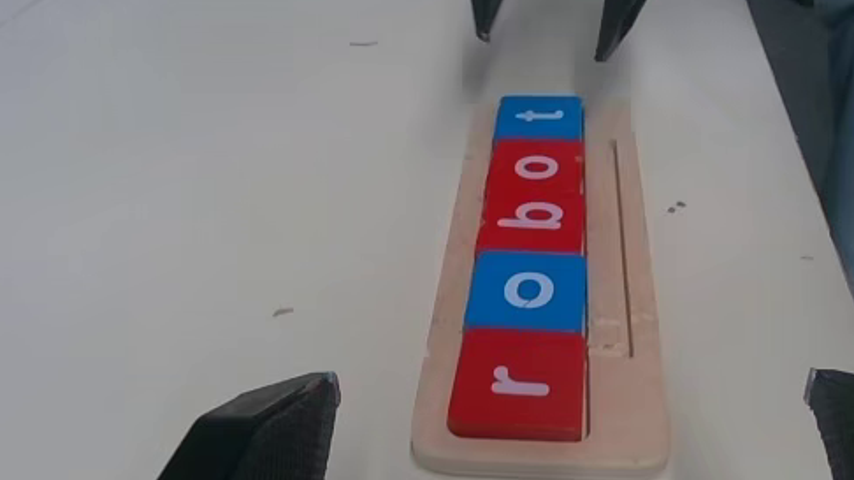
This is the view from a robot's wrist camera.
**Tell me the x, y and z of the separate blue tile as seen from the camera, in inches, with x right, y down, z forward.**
(0.0, -0.5, 7.5)

